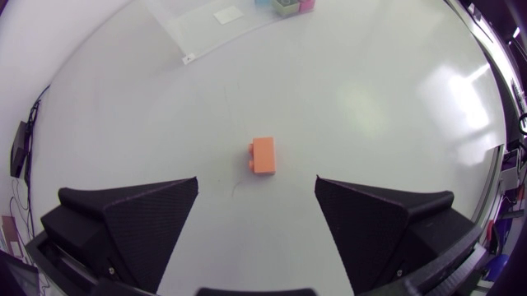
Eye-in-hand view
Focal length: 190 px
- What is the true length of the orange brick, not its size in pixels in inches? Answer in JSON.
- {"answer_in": 1.3}
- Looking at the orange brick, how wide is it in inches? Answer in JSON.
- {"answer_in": 0.8}
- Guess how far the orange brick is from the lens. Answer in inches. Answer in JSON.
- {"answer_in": 6.5}
